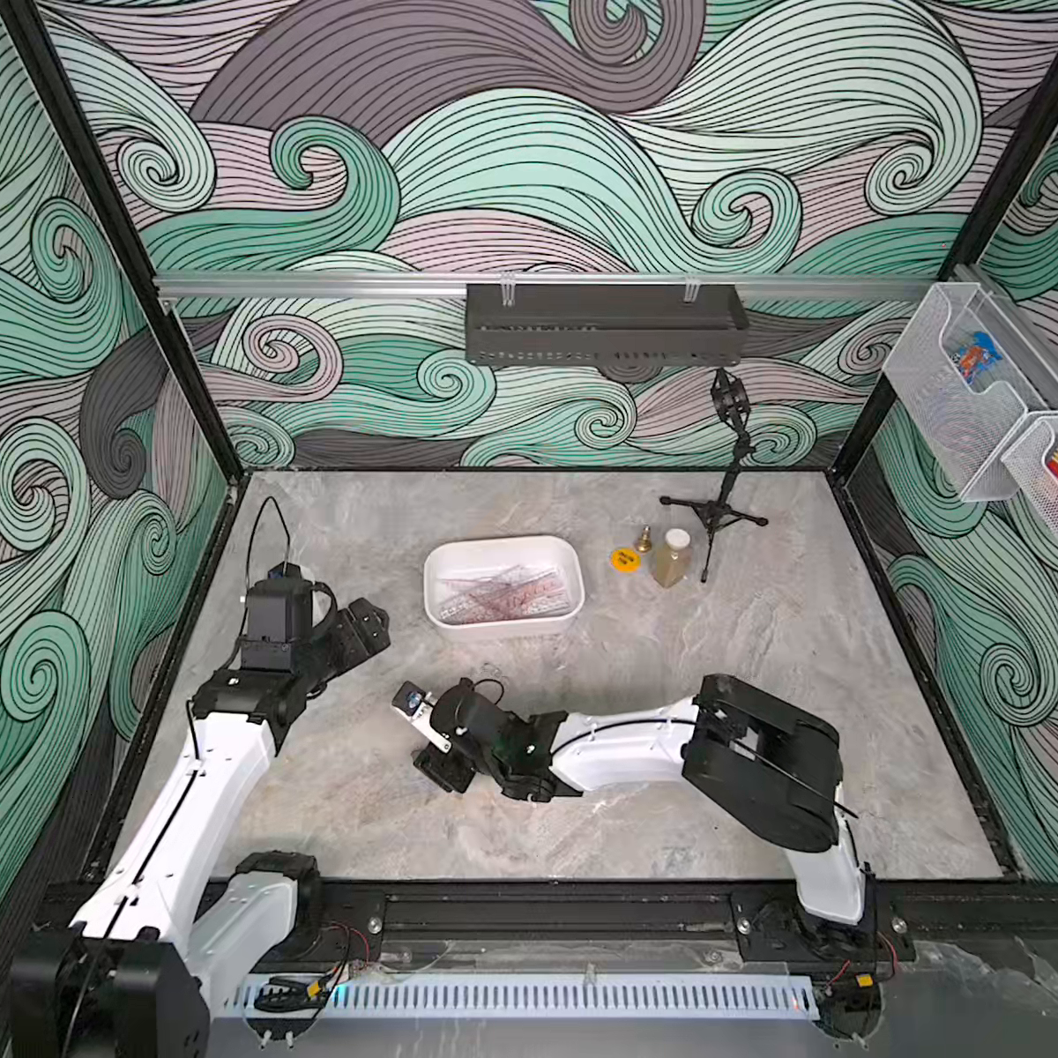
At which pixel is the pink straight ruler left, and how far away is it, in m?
(545, 595), 1.044 m
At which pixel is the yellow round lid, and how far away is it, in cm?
(622, 559), 110.0 cm
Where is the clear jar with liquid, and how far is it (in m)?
(673, 556), 1.005 m
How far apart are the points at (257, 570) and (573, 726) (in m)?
0.67
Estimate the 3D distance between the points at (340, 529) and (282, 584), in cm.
53.1
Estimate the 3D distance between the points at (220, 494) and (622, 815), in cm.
93.1
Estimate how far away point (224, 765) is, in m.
0.51
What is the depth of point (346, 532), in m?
1.16
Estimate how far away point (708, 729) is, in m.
0.53
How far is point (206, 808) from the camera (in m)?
0.47
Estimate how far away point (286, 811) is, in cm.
83.6
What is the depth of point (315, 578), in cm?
107.8
